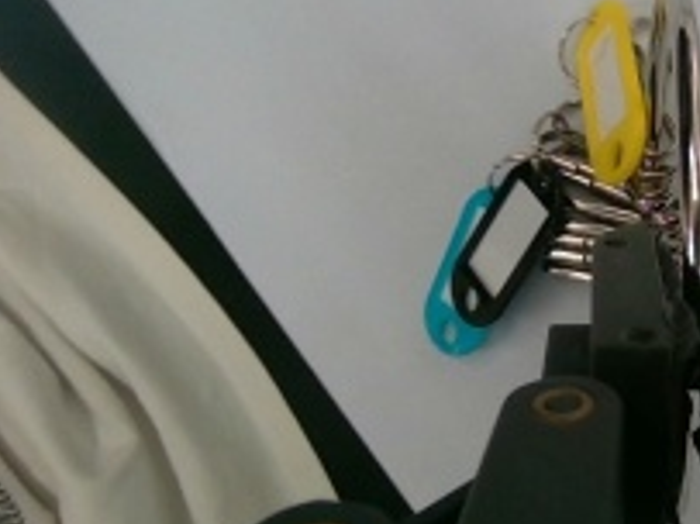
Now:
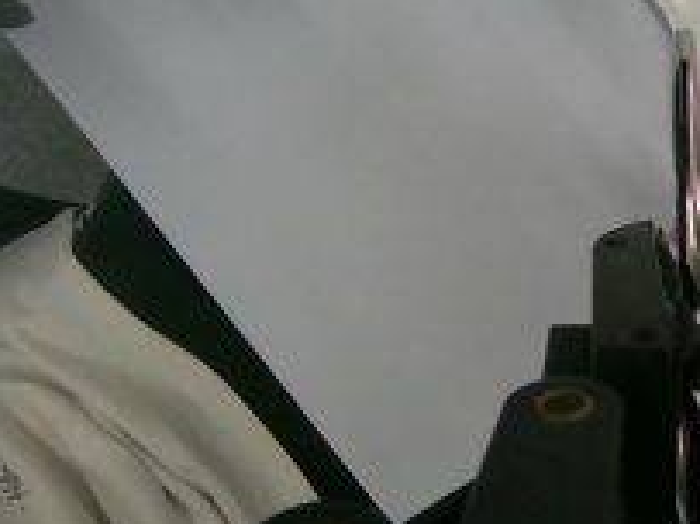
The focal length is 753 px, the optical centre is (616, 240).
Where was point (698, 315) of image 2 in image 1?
moved
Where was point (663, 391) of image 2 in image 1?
on the gripper
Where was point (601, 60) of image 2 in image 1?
out of view
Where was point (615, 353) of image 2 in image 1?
on the gripper
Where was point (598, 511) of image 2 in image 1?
on the gripper
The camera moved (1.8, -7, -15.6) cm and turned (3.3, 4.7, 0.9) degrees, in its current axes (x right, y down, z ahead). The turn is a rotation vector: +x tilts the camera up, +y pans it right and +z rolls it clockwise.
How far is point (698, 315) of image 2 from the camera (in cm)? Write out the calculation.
Match in image 1: it moved, so can't triangulate
Estimated depth: about 10.4 cm
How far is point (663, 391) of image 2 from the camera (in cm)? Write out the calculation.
Match in image 1: it moves with the camera, so can't triangulate
Estimated depth: about 8.1 cm
